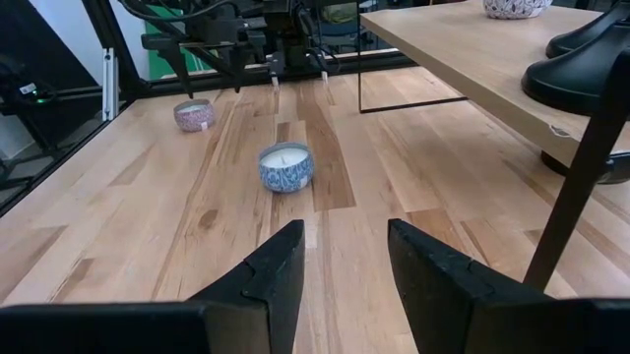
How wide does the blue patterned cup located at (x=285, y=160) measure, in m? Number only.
0.059
